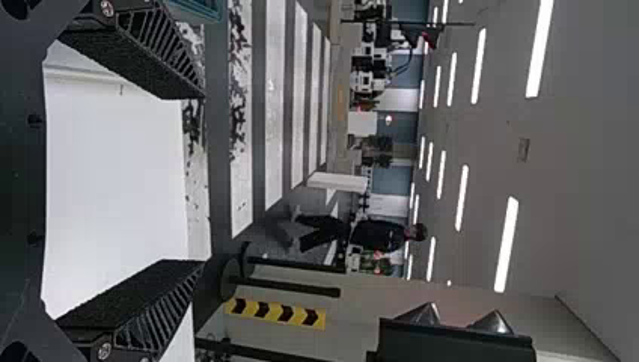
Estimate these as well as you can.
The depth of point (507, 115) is 4.28 metres.
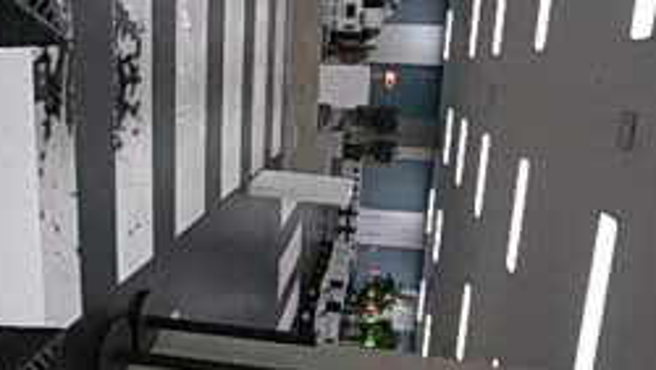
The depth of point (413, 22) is 13.01 metres.
